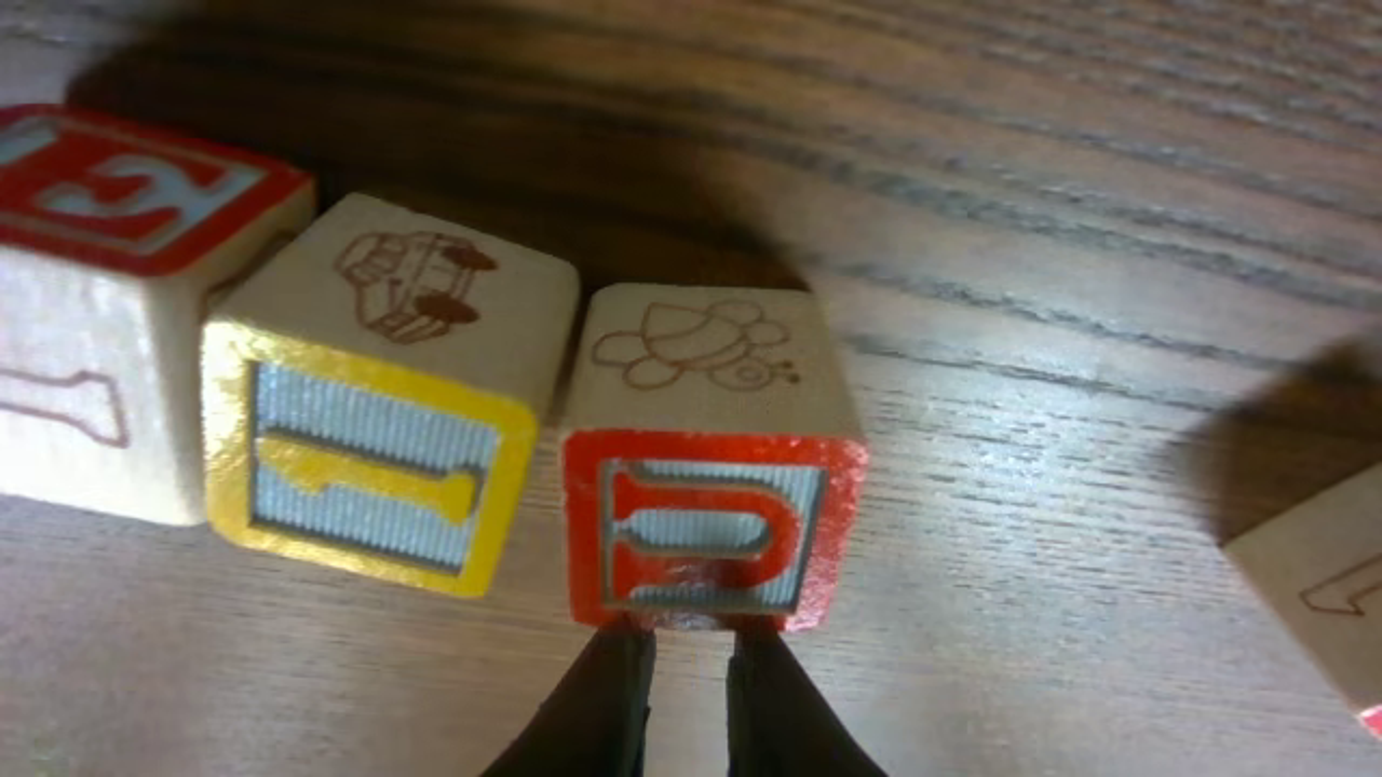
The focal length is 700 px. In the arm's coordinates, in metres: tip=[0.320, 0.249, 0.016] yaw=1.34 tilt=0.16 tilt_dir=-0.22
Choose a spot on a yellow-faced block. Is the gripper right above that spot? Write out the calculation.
Yellow-faced block: pixel (391, 411)
Spot straight below the gripper: (684, 515)
Error right in the image: about -0.028 m
Error up in the image: about 0.044 m
Image right, in the arm's axes = (cos(yaw), sin(yaw)) = (cos(1.34), sin(1.34)) = (0.229, 0.973)
Image up, in the arm's axes = (-sin(yaw), cos(yaw)) = (-0.973, 0.229)
Move = error right * image right + error up * image up = -0.028 * (0.229, 0.973) + 0.044 * (-0.973, 0.229) = (-0.049, -0.017) m
New position = tip + move = (0.320, 0.249) + (-0.049, -0.017) = (0.271, 0.232) m
Length of the move = sqrt((-0.049)^2 + (-0.017)^2) = 0.052 m
Lined up (within 0.02 m)? 0.052 >= 0.02, so no
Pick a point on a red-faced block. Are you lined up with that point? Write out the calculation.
Red-faced block: pixel (713, 529)
Spot straight below the gripper: (684, 515)
Error right in the image: about 0.003 m
Error up in the image: about 0.028 m
Image right, in the arm's axes = (cos(yaw), sin(yaw)) = (cos(1.34), sin(1.34)) = (0.229, 0.973)
Image up, in the arm's axes = (-sin(yaw), cos(yaw)) = (-0.973, 0.229)
Move = error right * image right + error up * image up = 0.003 * (0.229, 0.973) + 0.028 * (-0.973, 0.229) = (-0.027, 0.009) m
New position = tip + move = (0.320, 0.249) + (-0.027, 0.009) = (0.293, 0.258) m
Length of the move = sqrt((-0.027)^2 + 0.009^2) = 0.028 m
Lined up (within 0.02 m)? 0.028 >= 0.02, so no
